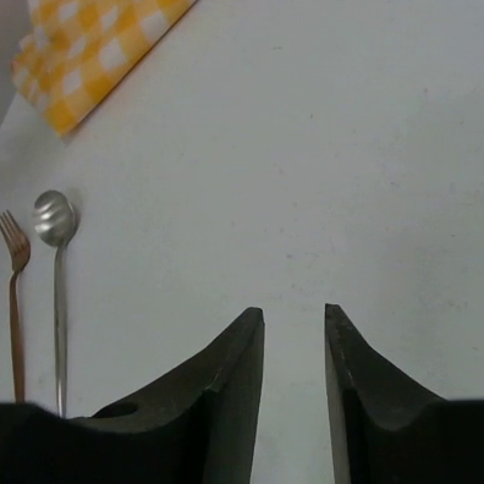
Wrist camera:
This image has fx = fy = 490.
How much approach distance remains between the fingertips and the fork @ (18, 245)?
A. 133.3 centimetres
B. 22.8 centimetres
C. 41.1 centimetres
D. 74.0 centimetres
B
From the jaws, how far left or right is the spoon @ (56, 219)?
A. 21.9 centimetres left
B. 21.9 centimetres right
A
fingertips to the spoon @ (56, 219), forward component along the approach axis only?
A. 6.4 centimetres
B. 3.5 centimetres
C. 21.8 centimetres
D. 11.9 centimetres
C
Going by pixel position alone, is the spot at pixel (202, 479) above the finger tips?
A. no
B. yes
A
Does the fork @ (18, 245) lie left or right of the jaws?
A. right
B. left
B
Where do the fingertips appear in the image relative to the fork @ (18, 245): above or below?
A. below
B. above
A
